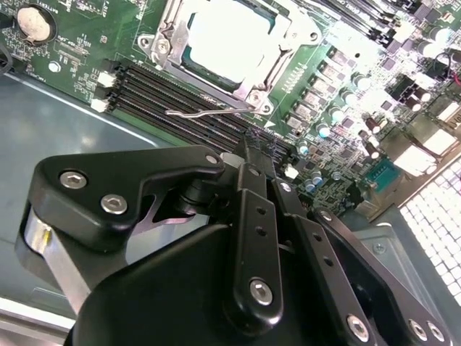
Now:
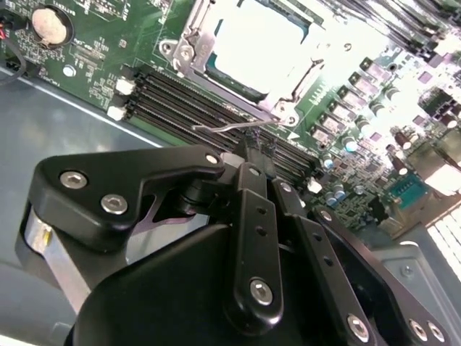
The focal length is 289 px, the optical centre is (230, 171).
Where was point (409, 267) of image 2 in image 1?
[381, 244]
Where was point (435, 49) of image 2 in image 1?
[394, 36]
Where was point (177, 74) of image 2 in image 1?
[156, 67]
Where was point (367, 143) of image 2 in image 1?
[340, 130]
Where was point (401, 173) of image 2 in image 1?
[373, 156]
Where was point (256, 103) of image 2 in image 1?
[231, 92]
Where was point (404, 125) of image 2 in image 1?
[374, 111]
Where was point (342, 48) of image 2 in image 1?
[308, 38]
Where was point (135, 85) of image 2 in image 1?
[116, 78]
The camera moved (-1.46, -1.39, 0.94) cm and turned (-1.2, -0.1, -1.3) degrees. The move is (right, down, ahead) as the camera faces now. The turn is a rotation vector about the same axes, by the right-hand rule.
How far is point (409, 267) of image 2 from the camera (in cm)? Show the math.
In image 1: (381, 244)
Lens distortion: small
Corrected for the turn = (381, 244) rotated by (1.2, 0.1, 1.3) degrees = (379, 241)
Shift in x = 379 - 409 = -30 px
Pixels from centre = 379 - 230 = 149 px
Depth = (focal length × move right - pixels from centre × move ahead) / shift = (289 × (-1.46) - 149 × 0.94) / (-30) = (-421.94 - 140.06) / (-30) = -562 / (-30) = 18.7 cm
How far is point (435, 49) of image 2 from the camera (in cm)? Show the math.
In image 1: (394, 36)
Lens distortion: small
Corrected for the turn = (394, 36) rotated by (1.2, 0.1, 1.3) degrees = (399, 32)
Shift in x = 399 - 435 = -36 px
Pixels from centre = 399 - 230 = 169 px
Depth = (focal length × move right - pixels from centre × move ahead) / shift = (289 × (-1.46) - 169 × 0.94) / (-36) = (-421.94 - 158.86) / (-36) = -580.8 / (-36) = 16.1 cm
